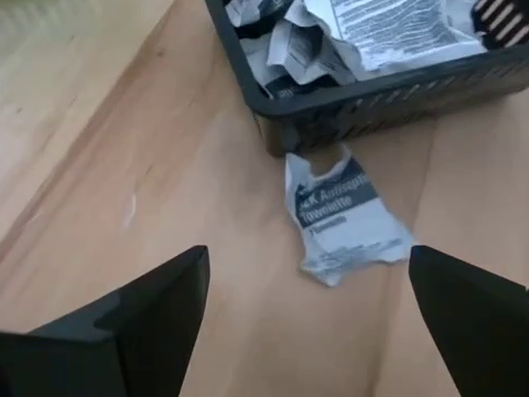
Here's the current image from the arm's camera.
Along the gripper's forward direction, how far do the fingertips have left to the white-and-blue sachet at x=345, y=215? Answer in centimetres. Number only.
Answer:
2.8
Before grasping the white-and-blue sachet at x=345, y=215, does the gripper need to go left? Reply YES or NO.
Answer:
NO.
